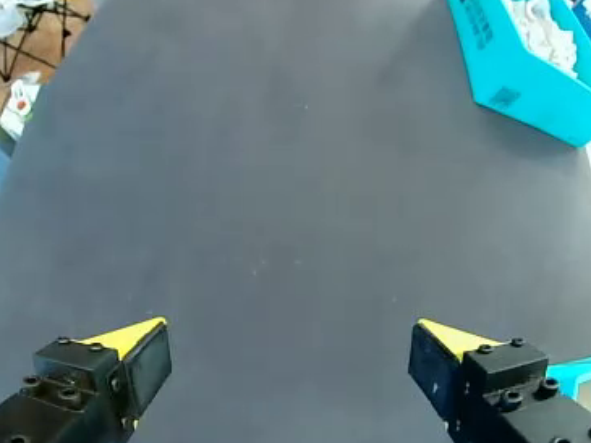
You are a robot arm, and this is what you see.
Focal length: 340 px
Input: Give the depth of the table at (399,80) relative to the camera.
Output: 45.8 cm
Input: Give the depth of pixel (446,128) relative to the camera.
Output: 44.5 cm
Input: Give the depth of pixel (447,333) relative to the camera.
Output: 9.7 cm
Input: Give the depth of pixel (313,330) relative to the camera.
Output: 33.5 cm
Input: Give the depth of pixel (392,162) relative to the camera.
Output: 41.0 cm
Input: Give the depth of pixel (449,411) relative to the camera.
Output: 8.0 cm
Input: How far is the table at (399,80) from pixel (446,128)?
Output: 10.0 cm
